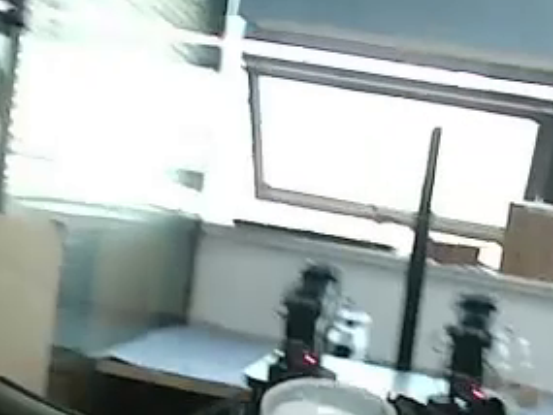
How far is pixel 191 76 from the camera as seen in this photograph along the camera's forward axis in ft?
5.798

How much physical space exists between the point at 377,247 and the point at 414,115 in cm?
33.5

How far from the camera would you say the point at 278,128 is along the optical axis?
2.213 meters

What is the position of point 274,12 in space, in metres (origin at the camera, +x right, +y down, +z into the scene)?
(-0.003, -0.417, 1.924)

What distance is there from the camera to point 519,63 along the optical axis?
5.927 ft

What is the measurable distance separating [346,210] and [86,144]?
92.1cm

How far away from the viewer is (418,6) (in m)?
1.846

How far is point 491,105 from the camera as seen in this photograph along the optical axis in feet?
6.880

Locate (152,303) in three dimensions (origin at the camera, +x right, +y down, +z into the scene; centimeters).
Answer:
(-24.1, 18.7, 171.5)

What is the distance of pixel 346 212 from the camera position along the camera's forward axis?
2182 mm

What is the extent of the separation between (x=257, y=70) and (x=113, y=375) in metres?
0.897

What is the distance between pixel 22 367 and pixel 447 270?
108.4 centimetres

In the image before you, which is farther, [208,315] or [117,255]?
[208,315]

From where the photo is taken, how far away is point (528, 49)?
1793mm

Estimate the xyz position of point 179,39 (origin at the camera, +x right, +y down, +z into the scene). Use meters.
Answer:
(-0.182, -0.315, 1.698)

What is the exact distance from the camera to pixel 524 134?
208.7 cm

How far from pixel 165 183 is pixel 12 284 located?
0.533 meters

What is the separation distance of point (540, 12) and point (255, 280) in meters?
0.885

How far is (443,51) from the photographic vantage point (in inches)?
72.67
